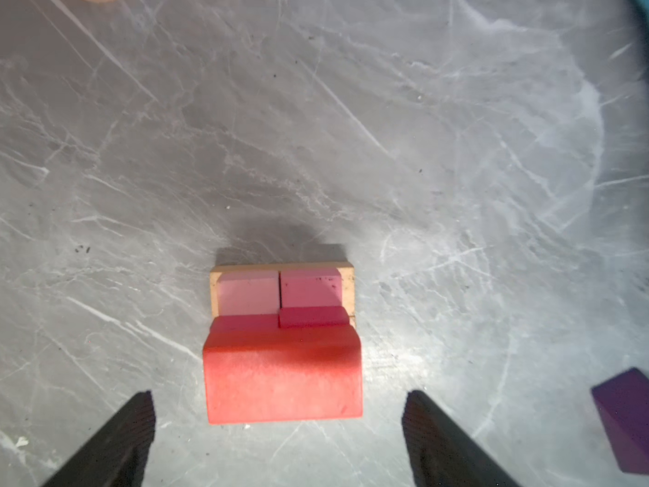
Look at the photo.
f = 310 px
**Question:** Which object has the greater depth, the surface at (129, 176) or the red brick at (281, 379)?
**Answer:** surface at (129, 176)

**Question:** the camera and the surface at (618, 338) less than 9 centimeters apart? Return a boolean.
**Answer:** false

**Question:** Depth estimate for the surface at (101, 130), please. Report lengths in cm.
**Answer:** 15

